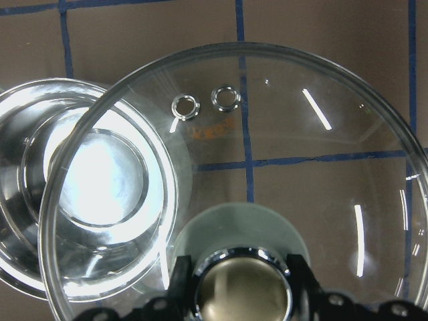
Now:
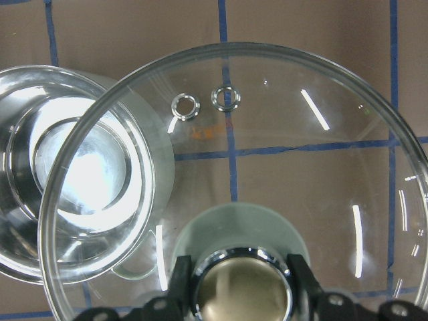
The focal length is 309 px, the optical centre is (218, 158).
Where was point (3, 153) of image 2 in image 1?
[17, 167]
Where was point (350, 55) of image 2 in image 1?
[368, 65]
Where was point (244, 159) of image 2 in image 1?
[261, 170]
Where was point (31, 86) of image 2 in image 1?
[49, 98]
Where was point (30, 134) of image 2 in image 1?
[45, 145]
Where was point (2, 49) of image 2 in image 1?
[15, 59]
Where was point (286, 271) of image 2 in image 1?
moved
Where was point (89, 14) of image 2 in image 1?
[105, 24]
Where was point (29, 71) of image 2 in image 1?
[50, 84]
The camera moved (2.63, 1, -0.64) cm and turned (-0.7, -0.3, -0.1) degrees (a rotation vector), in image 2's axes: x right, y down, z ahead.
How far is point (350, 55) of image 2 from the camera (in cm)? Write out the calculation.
In image 1: (368, 65)
Lens distortion: small
With the camera's turn undone = (368, 65) rotated by (0.7, 0.3, 0.1) degrees = (371, 61)
Parallax in x = 371 − 350 = 21 px
Pixels from centre = 371 − 218 = 153 px
Depth = (focal length × move right − pixels from centre × move ahead) / parallax = (309 × 2.63 − 153 × (-0.64)) / 21 = (812.67 − (-97.92)) / 21 = 910.59 / 21 = 43.4 cm
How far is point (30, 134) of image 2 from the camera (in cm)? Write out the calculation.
In image 1: (45, 145)
Lens distortion: small
With the camera's turn undone = (45, 145) rotated by (0.7, 0.3, 0.1) degrees = (47, 141)
Parallax in x = 47 − 30 = 17 px
Pixels from centre = 47 − 218 = -171 px
Depth = (focal length × move right − pixels from centre × move ahead) / parallax = (309 × 2.63 − (-171) × (-0.64)) / 17 = (812.67 − 109.44) / 17 = 703.23 / 17 = 41.4 cm
